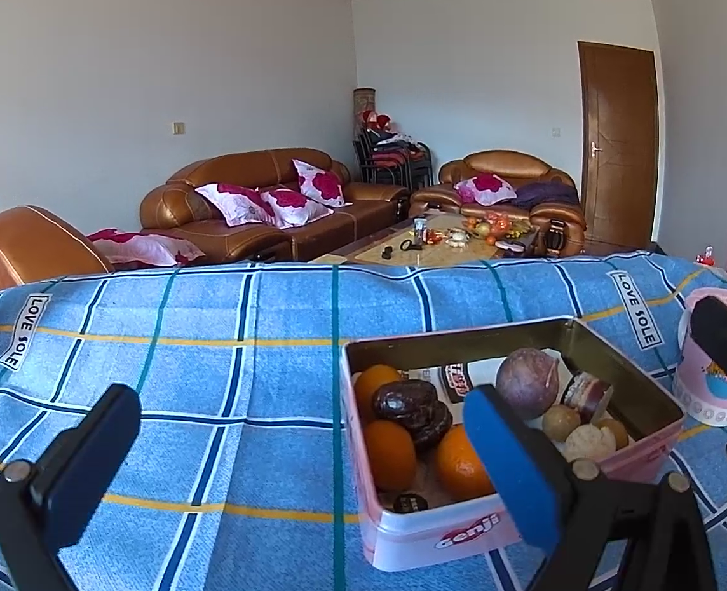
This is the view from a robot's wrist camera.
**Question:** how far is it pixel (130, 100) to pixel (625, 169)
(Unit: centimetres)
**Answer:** roughly 440.4 centimetres

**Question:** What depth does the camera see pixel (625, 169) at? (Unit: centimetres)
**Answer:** roughly 320.3 centimetres

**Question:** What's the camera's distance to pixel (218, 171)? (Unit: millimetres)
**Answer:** roughly 2433 millimetres

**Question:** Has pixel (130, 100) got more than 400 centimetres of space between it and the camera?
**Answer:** no

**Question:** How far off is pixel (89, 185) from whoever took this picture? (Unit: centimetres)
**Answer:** roughly 182.3 centimetres

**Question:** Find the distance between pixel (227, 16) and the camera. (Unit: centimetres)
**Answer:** roughly 239.1 centimetres

